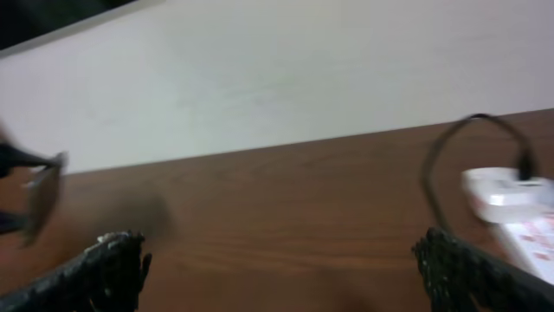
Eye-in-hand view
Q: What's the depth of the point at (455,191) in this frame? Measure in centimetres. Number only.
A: 38.3
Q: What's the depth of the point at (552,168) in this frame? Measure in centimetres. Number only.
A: 37.0
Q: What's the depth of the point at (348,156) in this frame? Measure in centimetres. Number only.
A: 53.6
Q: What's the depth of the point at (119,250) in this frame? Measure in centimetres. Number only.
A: 8.4
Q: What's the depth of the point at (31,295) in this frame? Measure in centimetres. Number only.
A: 6.1
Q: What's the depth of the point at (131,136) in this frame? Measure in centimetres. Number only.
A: 77.0
